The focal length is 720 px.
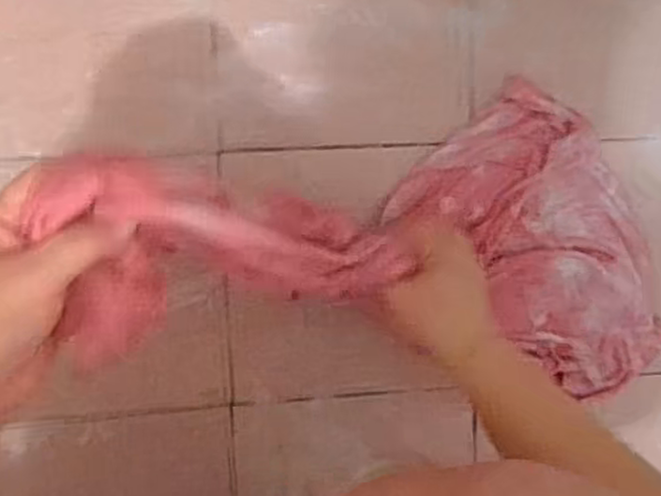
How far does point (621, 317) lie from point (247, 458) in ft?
1.081

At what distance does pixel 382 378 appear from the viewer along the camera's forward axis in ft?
1.872

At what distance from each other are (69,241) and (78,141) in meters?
0.234

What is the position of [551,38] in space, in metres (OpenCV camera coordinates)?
(0.176, -0.166, 0.569)

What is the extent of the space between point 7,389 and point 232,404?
269 millimetres

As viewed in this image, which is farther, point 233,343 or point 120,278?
point 233,343

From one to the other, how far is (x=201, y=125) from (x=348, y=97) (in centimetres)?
11.6

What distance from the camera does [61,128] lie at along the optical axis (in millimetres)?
546

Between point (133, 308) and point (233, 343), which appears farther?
point (233, 343)

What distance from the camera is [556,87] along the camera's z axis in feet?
1.881

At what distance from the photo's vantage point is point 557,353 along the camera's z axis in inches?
23.29

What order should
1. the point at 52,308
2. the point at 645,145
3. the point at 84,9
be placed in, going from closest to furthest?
the point at 52,308, the point at 84,9, the point at 645,145

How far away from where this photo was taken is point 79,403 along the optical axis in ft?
1.886

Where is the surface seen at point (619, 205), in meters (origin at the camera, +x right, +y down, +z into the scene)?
(0.241, -0.035, 0.597)

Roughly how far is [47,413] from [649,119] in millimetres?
542

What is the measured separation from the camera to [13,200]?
0.344 m

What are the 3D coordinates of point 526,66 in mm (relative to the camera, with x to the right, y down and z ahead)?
(156, -145, 572)

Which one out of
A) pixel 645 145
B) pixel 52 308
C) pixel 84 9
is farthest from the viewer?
pixel 645 145

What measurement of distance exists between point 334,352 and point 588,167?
253 millimetres

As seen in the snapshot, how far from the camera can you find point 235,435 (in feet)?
1.929

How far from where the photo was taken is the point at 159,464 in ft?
1.948

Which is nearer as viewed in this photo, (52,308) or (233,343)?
(52,308)

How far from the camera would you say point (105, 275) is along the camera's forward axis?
354 mm
